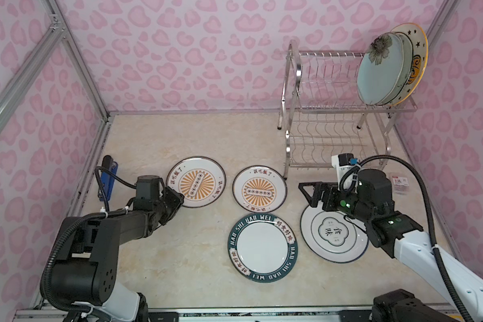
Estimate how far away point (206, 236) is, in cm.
90.6
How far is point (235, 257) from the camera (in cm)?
84.9
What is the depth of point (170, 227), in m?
0.934
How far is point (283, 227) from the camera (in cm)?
90.2
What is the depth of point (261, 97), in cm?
121.7
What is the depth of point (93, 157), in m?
1.145
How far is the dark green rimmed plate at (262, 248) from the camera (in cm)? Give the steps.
True size ≈ 20.0 cm
Edge pixels: (227, 248), (297, 248)
Apparent size = 297 - 227 = 70 px
Focal length ≈ 300 px
Distance from the camera = focal length × true size / apparent size = 300 × 20.0 / 70 = 85.7 cm
